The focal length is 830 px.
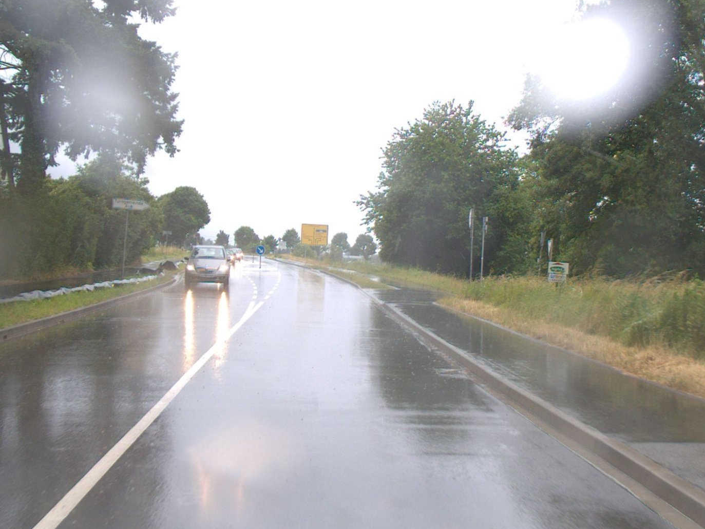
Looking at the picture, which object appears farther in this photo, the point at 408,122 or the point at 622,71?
the point at 408,122

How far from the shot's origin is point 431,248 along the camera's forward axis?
75710 millimetres

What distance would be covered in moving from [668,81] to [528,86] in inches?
319

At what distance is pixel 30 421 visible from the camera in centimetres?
3510

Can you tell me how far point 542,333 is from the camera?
51.2 feet

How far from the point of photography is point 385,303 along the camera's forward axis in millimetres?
26104

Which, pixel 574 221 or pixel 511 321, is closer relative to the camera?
pixel 511 321

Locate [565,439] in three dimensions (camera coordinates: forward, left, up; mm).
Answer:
(7124, -1817, -1421)

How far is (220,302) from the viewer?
3423 centimetres

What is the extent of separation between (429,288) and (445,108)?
2830cm

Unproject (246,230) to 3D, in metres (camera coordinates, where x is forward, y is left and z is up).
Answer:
(57.14, 7.29, 2.23)

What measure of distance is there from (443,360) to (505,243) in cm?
5545

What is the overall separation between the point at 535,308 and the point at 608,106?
83.1 feet

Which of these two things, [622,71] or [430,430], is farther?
[622,71]

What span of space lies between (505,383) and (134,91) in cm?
2085

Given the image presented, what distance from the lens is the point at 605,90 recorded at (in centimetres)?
3569

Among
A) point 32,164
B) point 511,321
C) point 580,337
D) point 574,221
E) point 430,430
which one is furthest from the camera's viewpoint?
point 574,221

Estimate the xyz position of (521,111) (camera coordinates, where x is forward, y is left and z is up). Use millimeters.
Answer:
(41741, -8547, 7355)

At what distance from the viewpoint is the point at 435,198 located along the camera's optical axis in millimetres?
64218

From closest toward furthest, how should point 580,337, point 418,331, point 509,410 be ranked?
point 509,410 → point 580,337 → point 418,331

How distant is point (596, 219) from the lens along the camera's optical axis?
147 ft

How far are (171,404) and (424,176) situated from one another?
58.7 meters

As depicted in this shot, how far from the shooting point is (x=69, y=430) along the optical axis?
7024 mm
